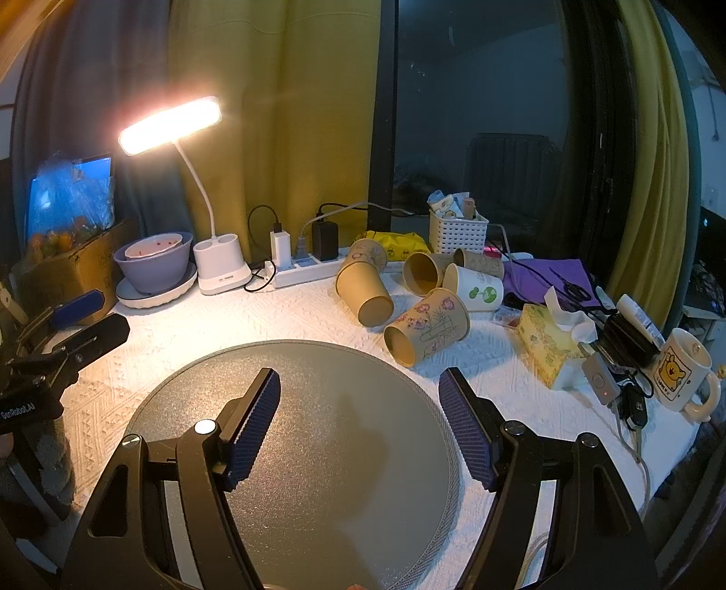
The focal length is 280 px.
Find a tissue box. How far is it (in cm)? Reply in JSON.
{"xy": [558, 357], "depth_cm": 25.2}
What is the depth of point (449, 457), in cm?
20.3
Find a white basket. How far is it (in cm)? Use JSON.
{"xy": [449, 234], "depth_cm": 48.5}
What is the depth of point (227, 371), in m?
0.288
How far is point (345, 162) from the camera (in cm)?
46.7
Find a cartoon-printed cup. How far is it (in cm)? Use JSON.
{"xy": [437, 322], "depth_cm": 29.6}
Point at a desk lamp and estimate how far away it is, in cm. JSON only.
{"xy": [223, 267], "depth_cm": 48.1}
